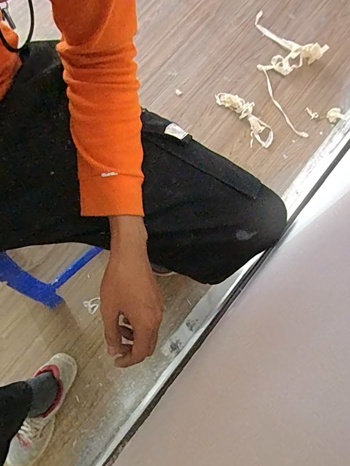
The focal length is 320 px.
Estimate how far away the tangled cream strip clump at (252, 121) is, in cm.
109.5
